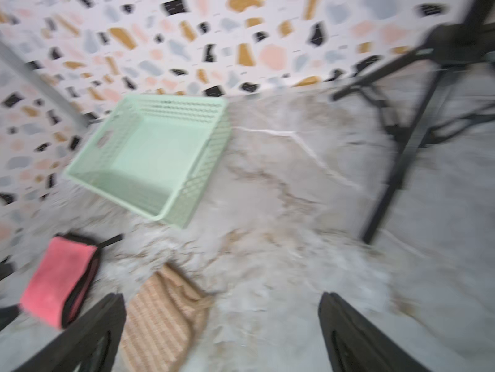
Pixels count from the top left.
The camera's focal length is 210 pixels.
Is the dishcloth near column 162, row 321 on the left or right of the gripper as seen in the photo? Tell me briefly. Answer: Left!
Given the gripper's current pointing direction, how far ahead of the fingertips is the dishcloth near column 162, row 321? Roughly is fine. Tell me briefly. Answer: About 14 centimeters.
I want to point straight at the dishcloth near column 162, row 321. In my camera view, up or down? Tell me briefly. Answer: Down.
